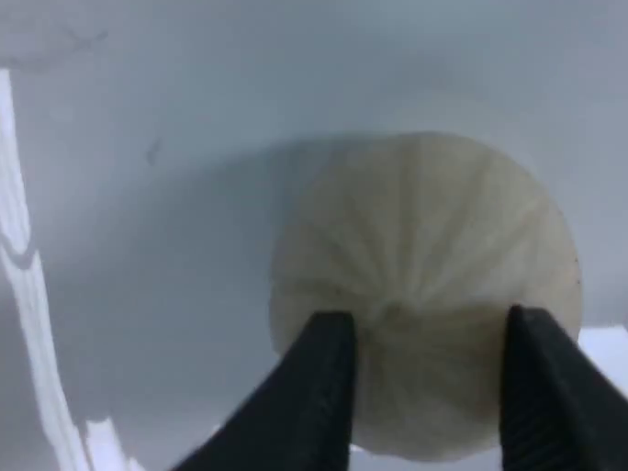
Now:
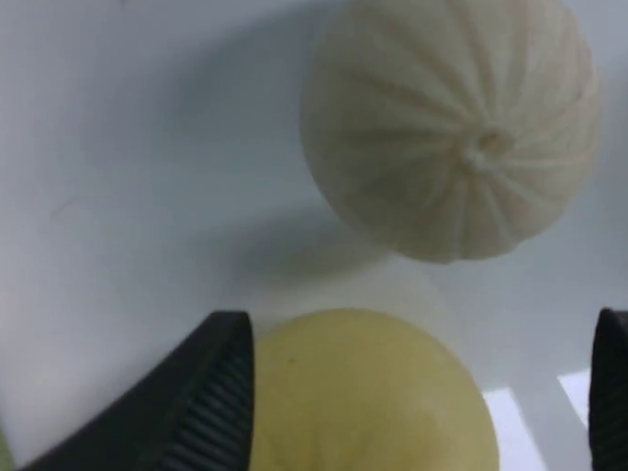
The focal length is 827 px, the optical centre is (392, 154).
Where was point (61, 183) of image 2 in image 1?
[69, 321]
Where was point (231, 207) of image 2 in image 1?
[233, 362]
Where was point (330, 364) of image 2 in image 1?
out of view
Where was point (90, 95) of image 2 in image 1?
[106, 244]
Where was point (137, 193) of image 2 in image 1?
[142, 338]
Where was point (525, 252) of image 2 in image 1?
hidden
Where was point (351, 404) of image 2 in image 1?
out of view
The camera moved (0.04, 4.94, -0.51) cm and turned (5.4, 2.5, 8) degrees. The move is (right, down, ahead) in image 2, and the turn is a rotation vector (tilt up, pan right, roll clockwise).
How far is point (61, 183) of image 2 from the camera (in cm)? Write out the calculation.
Same point in image 1: (69, 321)
Lens distortion: small
Without the rotation = (69, 321) rotated by (-5.4, -2.5, -8) degrees = (51, 456)
Shift in y = 456 - 183 = 273 px
Pixels from centre = 456 - 154 = 302 px
Depth = (focal length * move down - pixels from centre * move ahead) / shift = (827 * 4.94 - 302 * (-0.51)) / 273 = (4085.38 - (-154.02)) / 273 = 4239.4 / 273 = 15.5 cm
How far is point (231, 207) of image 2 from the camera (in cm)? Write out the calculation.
Same point in image 1: (233, 362)
Lens distortion: small
Without the rotation = (233, 362) rotated by (-5.4, -2.5, -8) degrees = (227, 473)
Shift in y = 473 - 207 = 266 px
Pixels from centre = 473 - 154 = 319 px
Depth = (focal length * move down - pixels from centre * move ahead) / shift = (827 * 4.94 - 319 * (-0.51)) / 266 = (4085.38 - (-162.69)) / 266 = 4248.07 / 266 = 16.0 cm
